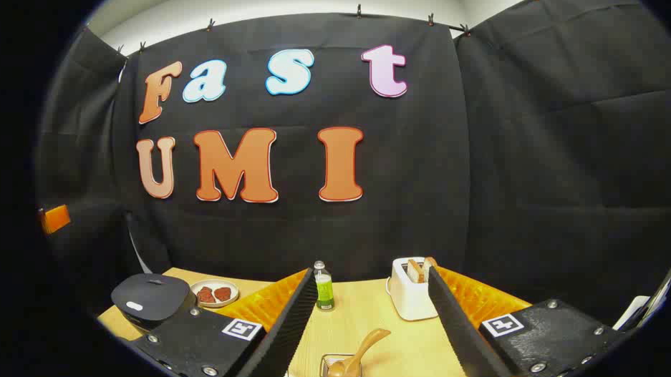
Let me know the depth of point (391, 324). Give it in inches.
21 in
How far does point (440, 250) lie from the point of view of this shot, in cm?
91 cm
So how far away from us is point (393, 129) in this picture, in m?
0.86 m
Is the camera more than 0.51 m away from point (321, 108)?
yes
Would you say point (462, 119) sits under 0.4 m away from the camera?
no
